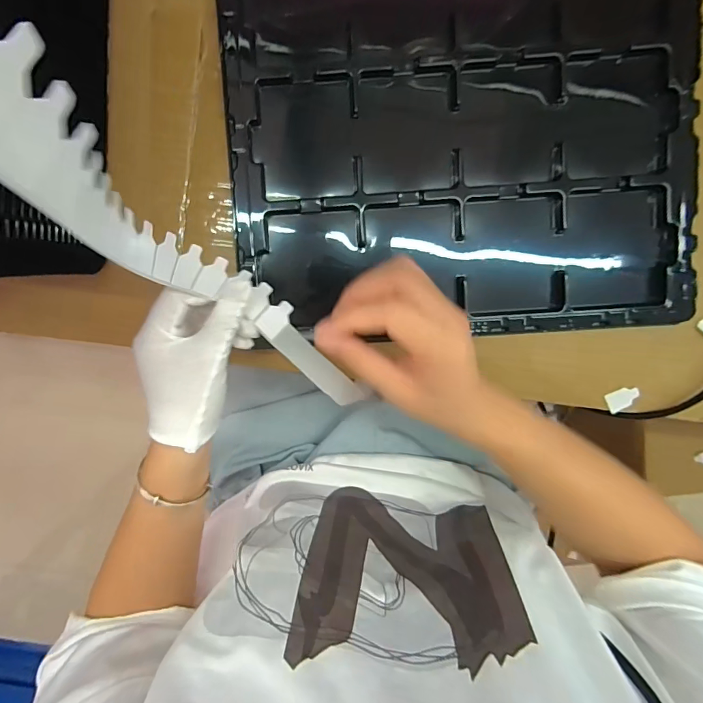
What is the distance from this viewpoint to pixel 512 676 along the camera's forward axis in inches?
9.47

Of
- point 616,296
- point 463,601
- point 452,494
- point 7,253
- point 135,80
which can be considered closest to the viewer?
point 7,253

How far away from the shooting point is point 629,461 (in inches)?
34.41

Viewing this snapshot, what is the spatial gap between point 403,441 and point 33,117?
419 millimetres

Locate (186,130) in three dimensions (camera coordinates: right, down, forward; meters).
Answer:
(-0.142, -0.189, 0.327)

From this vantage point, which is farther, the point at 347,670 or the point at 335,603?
the point at 335,603

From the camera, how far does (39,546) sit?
1.491m

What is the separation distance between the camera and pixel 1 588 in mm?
1415

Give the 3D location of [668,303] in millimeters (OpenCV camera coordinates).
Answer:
(257, -44, 380)

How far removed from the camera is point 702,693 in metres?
0.256

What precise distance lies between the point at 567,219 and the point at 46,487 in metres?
1.798

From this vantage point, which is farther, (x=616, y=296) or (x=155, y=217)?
(x=616, y=296)

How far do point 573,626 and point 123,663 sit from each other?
28.3cm

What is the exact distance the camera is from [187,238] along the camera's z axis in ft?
1.126

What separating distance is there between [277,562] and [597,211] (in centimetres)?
37.6

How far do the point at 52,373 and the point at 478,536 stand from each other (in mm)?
1485

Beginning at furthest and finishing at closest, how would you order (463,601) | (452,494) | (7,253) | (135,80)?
(452,494), (135,80), (463,601), (7,253)

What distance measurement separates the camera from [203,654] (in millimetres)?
251

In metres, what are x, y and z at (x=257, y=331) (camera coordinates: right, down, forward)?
(-0.071, -0.017, 0.300)

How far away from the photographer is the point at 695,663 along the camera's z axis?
273 mm

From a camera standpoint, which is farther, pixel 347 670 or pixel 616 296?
pixel 616 296

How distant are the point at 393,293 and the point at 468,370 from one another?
6.3cm

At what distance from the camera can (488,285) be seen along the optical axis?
371 millimetres
